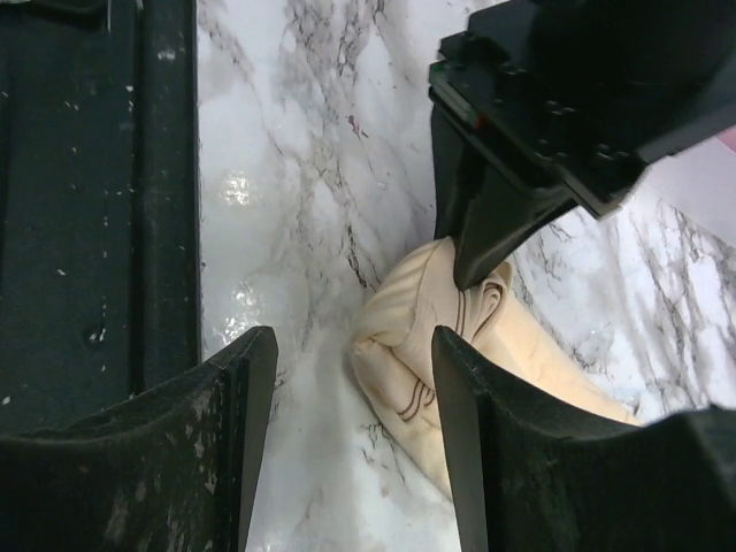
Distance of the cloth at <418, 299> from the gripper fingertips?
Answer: 36mm
